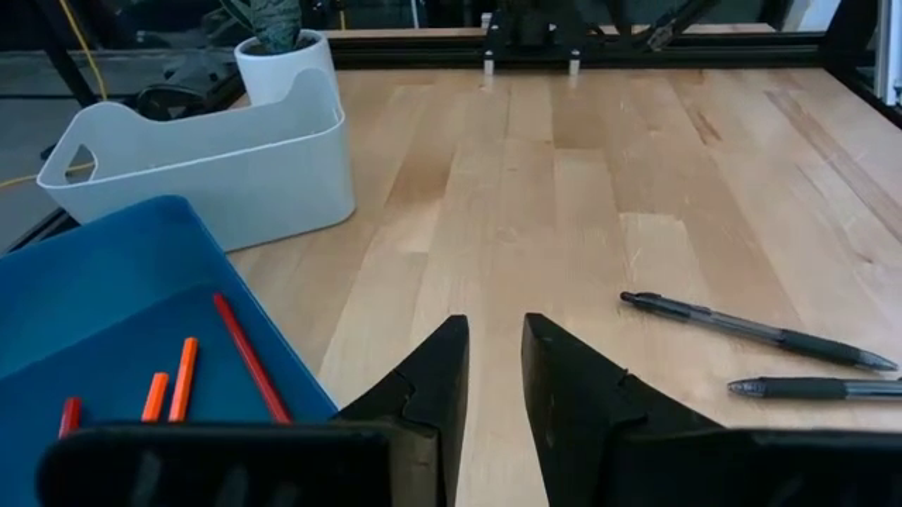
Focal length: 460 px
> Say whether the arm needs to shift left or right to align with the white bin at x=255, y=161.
Left.
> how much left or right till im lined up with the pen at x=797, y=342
18.1 centimetres to the right.
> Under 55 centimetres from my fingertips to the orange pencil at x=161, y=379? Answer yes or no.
Yes.
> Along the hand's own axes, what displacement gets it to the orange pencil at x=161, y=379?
17.3 centimetres to the left, then 9.3 centimetres down, then 11.5 centimetres forward.
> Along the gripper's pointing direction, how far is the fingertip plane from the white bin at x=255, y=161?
Approximately 20.6 centimetres.
